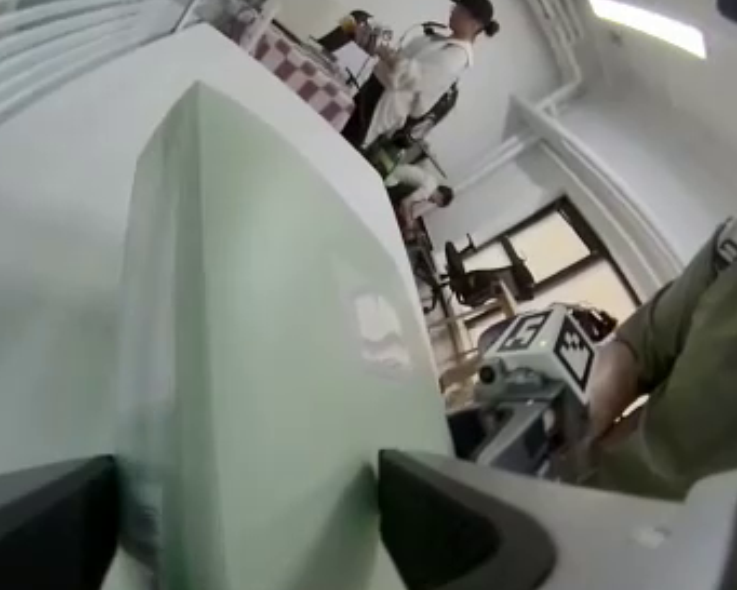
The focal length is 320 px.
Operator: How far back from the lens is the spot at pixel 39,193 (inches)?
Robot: roughly 5.8 inches
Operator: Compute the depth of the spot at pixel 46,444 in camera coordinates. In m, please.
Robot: roughly 0.097 metres
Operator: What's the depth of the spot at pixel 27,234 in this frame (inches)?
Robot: roughly 5.1 inches
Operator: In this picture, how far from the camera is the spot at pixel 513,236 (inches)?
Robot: roughly 131.8 inches
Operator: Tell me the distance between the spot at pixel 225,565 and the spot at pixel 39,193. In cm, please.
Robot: roughly 26.0 centimetres
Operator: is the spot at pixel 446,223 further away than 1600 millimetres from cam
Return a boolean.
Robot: true
